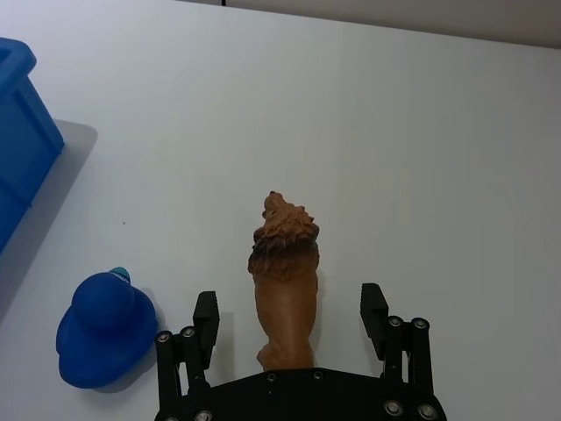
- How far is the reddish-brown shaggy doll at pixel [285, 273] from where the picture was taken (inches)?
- 5.9 inches
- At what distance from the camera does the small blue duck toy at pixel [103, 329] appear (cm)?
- 15.4 centimeters
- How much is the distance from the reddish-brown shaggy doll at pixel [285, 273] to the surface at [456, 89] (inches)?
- 11.4 inches
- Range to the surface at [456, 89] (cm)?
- 33.4 centimeters
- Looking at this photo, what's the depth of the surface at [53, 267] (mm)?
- 203 millimeters
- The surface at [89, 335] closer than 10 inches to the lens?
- yes
